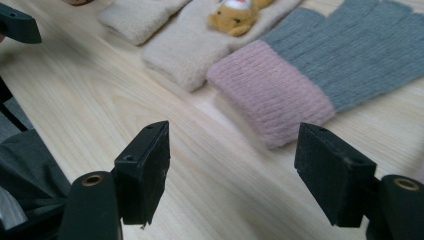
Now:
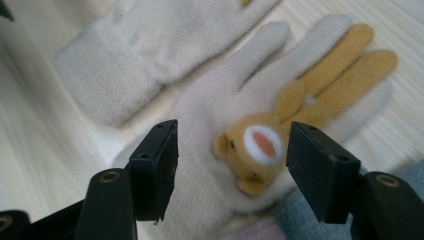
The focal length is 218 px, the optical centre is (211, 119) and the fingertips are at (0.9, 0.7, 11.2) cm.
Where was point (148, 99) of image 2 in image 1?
[161, 21]
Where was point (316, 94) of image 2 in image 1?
out of view
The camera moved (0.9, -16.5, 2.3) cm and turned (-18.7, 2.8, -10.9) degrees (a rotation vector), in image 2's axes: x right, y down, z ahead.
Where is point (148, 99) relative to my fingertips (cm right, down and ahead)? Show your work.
In image 1: (161, 21)
Lens distortion: small
With the camera's turn undone = (161, 21) rotated by (18.7, -2.8, 10.9) degrees = (168, -98)
Parallax in y = -98 - 99 = -197 px
Pixels from centre = -98 - 119 = -217 px
Depth = (focal length · move down - pixels from centre · move ahead) / parallax = (218 · (-16.5) - (-217) · 2.3) / (-197) = (-3597 - (-499.1)) / (-197) = -3097.9 / (-197) = 15.7 cm
Right of the camera = (x - centre x) · depth / focal length = (148 - 211) · 15.7 / 218 = -4.5 cm
Down from the camera = (y - centre y) · depth / focal length = (99 - 119) · 15.7 / 218 = -1.4 cm
From the fingertips = (right, down, depth) - fingertips = (-4.5, -1.4, 15.7) - (0.9, 0.7, 11.2) = (-5.4, -2.1, 4.5) cm
Is that point where the fingertips would close? no
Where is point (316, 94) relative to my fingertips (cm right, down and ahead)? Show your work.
In image 1: out of view, so can't triangulate
Estimated depth ≈ 14.3 cm
Right of the camera = (x - centre x) · depth / focal length = (316 - 211) · 14.3 / 218 = 6.9 cm
Down from the camera = (y - centre y) · depth / focal length = (94 - 119) · 14.3 / 218 = -1.6 cm
From the fingertips = (right, down, depth) - fingertips = (6.9, -1.6, 14.3) - (0.9, 0.7, 11.2) = (6.0, -2.3, 3.1) cm
Is that point where the fingertips would close? no
